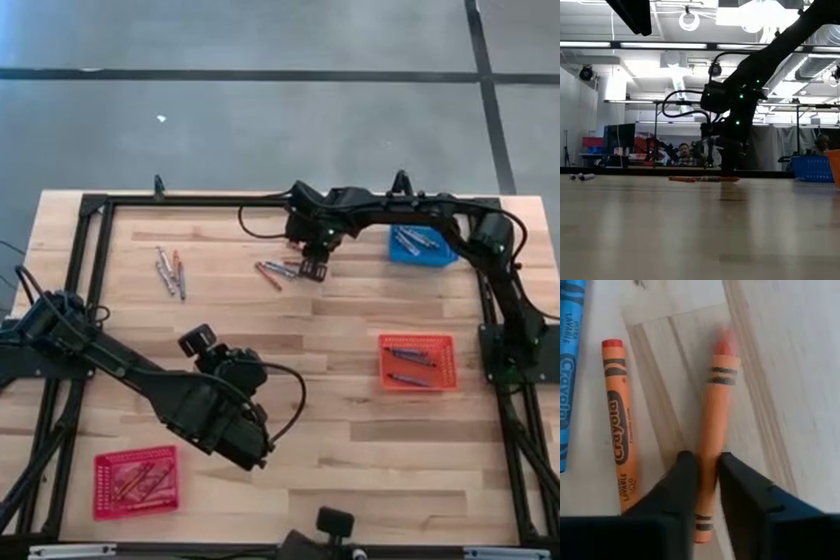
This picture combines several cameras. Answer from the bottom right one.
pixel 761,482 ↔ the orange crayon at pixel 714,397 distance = 1.5 in
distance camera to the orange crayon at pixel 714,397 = 3.9 in
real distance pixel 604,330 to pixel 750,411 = 2.7 in
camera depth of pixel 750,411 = 4.3 in
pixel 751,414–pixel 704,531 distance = 2.1 in
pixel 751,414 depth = 4.3 in
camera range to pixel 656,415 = 4.1 in
